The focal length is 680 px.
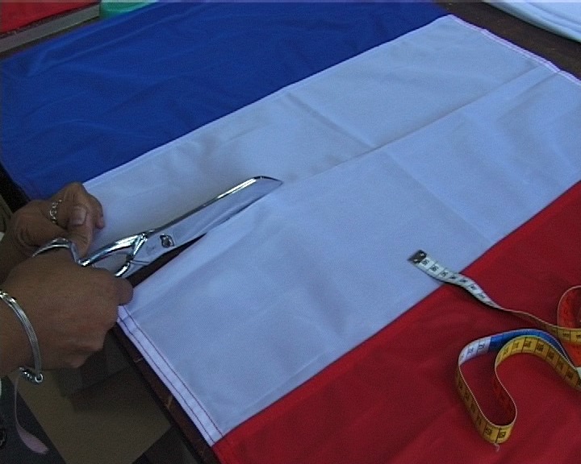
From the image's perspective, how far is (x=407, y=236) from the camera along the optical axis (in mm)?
713

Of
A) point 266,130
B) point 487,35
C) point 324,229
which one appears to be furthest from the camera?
point 487,35

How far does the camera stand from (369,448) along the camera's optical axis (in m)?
0.54

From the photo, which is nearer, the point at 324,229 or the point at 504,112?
the point at 324,229

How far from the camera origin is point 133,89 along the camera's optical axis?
3.06 feet

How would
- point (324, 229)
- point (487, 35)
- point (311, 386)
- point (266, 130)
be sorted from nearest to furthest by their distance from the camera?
1. point (311, 386)
2. point (324, 229)
3. point (266, 130)
4. point (487, 35)

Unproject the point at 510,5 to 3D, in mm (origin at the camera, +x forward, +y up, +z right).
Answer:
(1083, 361, 350)

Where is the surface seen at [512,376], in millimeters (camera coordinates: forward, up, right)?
(590, -125, 193)

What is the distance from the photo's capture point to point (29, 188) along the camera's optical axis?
790 millimetres

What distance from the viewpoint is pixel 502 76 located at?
3.09 feet

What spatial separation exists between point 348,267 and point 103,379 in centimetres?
34

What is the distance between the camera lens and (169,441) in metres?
0.89

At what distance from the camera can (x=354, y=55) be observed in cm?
99

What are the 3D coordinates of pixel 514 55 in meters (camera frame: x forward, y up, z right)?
(0.99, 0.26, 0.32)

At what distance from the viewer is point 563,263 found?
2.27 ft

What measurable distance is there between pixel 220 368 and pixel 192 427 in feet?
0.19

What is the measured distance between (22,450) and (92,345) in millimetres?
773

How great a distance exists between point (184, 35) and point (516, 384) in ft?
2.35

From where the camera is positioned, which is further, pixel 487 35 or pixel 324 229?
pixel 487 35

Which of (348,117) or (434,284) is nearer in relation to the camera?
(434,284)

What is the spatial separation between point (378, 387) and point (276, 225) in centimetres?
22

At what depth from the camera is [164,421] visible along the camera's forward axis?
0.80 m

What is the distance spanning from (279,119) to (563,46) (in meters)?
0.47
